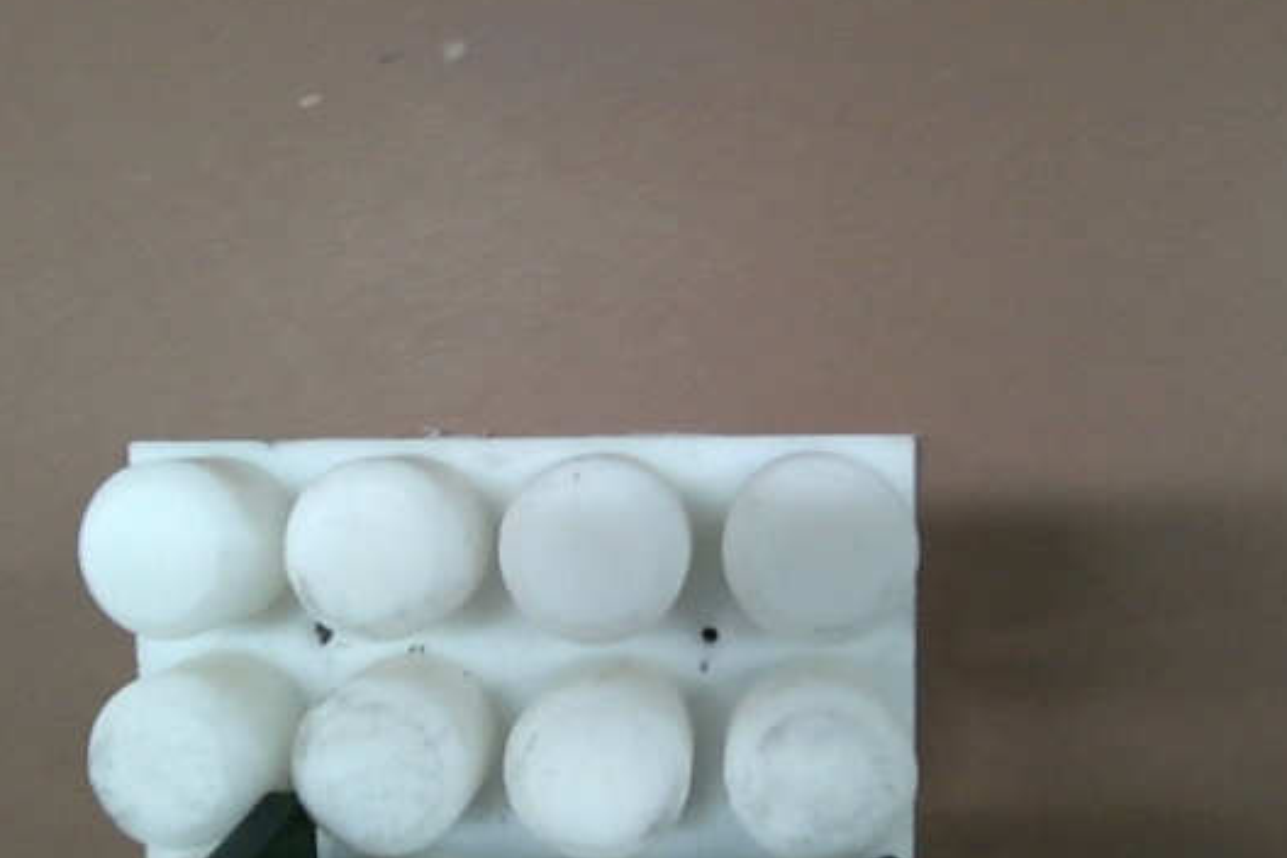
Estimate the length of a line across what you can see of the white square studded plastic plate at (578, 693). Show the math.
Actual size ≈ 10.8 cm
Edge pixels: (91, 747), (912, 747)
Size in the image = 912 − 91 = 821 px
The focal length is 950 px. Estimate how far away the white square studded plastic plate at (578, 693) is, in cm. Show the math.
Depth = focal length × actual size ÷ size in the image = 950 × 10.8 ÷ 821 = 12.5 cm
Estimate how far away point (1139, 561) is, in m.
0.15
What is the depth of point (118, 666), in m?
0.17
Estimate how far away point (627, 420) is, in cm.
15.8
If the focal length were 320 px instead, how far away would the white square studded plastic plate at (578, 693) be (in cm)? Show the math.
Depth = focal length × actual size ÷ size in the image = 320 × 10.8 ÷ 821 = 4.2 cm
